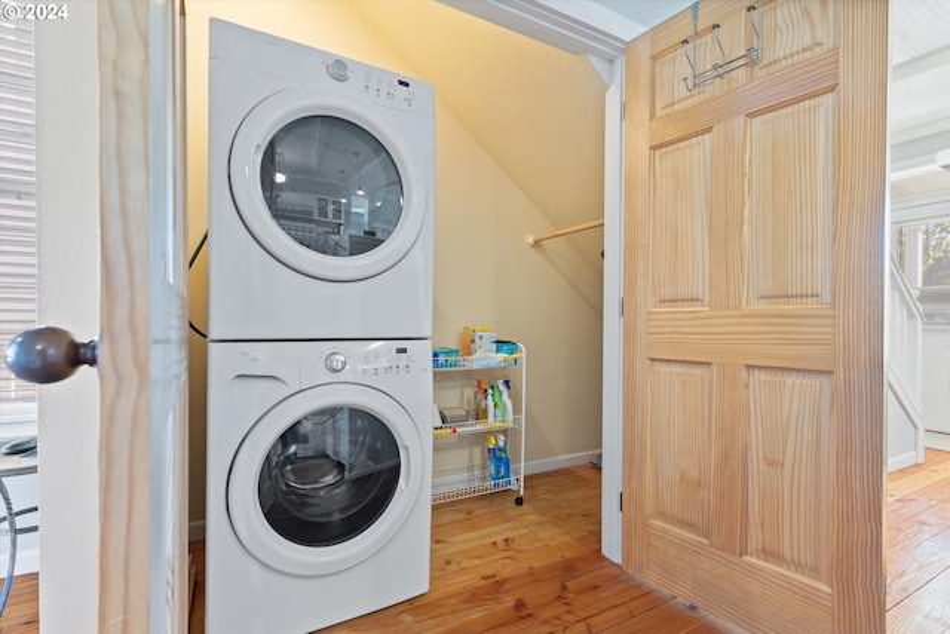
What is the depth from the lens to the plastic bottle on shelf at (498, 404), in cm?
233.8
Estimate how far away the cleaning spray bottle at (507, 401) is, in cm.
233.8
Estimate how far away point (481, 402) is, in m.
2.363
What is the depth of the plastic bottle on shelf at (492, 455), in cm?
234.5
